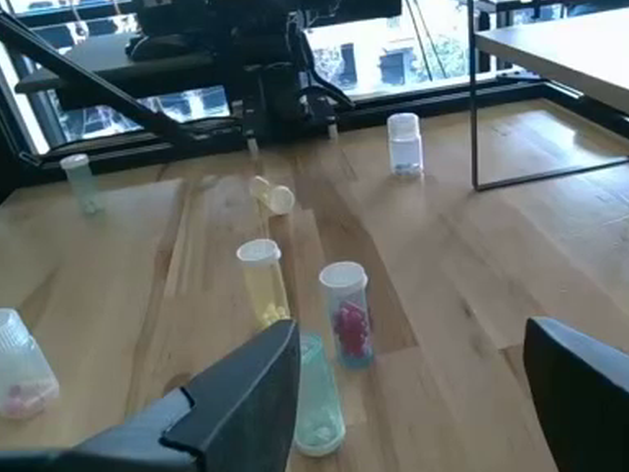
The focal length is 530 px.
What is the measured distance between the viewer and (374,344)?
13.53 inches

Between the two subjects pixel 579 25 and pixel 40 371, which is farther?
pixel 579 25

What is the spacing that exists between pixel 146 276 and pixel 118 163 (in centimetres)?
31.1

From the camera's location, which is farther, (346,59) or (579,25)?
(346,59)

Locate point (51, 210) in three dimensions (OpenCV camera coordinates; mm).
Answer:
(-300, -29, 643)

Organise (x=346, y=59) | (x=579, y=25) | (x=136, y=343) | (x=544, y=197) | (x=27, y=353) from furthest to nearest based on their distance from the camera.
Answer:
(x=346, y=59), (x=544, y=197), (x=579, y=25), (x=136, y=343), (x=27, y=353)

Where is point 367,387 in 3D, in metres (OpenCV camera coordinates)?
(0.032, 0.090, 0.311)

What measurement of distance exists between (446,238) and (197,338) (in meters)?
0.216

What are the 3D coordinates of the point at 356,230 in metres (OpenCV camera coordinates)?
(0.039, -0.005, 0.482)

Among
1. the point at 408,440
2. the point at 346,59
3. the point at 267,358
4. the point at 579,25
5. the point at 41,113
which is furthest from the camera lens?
the point at 346,59

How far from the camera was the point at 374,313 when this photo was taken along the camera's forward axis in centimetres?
37.1

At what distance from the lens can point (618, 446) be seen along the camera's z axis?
69 mm

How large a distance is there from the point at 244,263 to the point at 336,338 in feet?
0.246

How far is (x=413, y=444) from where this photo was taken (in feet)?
0.883

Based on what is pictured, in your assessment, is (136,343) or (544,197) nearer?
(136,343)

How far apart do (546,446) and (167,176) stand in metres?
0.557

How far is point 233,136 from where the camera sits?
2.406 feet

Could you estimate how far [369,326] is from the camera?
1.067 feet

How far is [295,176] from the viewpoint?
2.044 feet

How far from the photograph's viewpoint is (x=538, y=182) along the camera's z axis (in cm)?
51.0

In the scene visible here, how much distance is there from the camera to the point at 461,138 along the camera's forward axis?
2.138 feet

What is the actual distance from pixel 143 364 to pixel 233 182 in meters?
0.305

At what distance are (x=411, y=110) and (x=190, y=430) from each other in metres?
0.723
